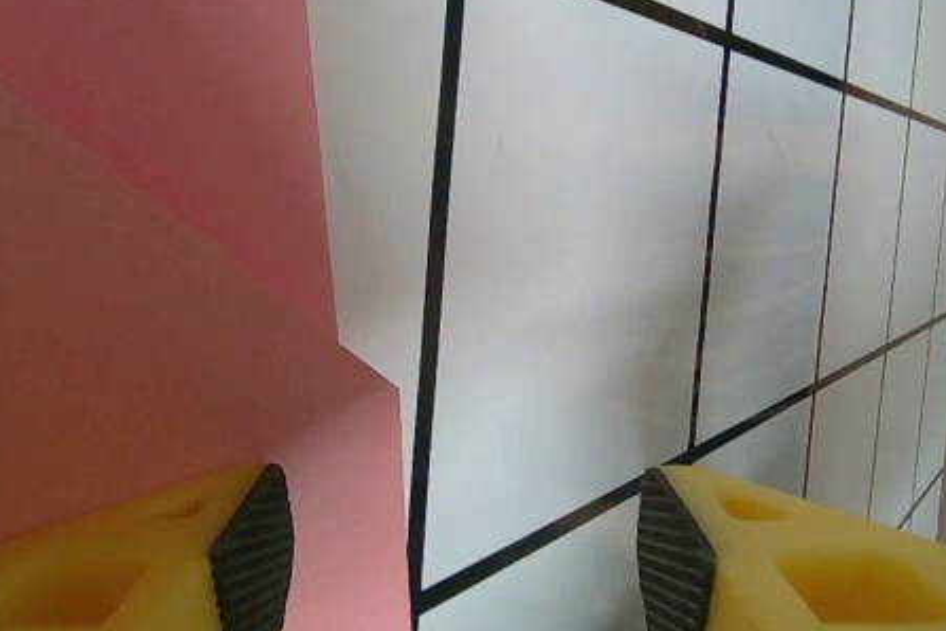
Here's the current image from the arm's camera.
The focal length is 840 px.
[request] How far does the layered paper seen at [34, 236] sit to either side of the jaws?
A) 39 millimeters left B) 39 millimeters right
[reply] A
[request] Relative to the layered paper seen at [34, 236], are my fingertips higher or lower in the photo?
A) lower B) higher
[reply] A
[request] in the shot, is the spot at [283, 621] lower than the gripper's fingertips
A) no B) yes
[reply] B
